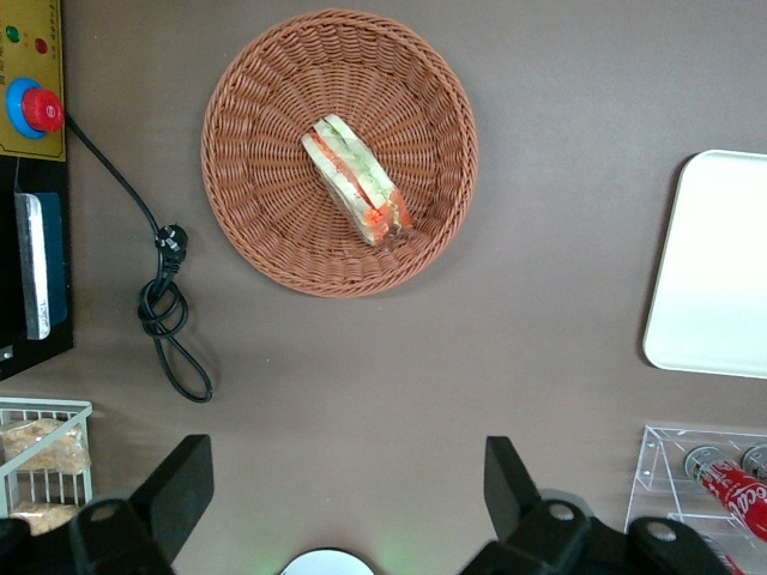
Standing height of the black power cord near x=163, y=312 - 3.2 cm
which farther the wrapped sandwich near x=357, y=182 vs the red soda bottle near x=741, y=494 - the red soda bottle
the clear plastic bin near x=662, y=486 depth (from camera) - 62.2 cm
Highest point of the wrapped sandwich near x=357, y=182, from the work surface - 11.8 cm
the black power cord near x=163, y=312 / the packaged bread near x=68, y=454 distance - 22.5 cm
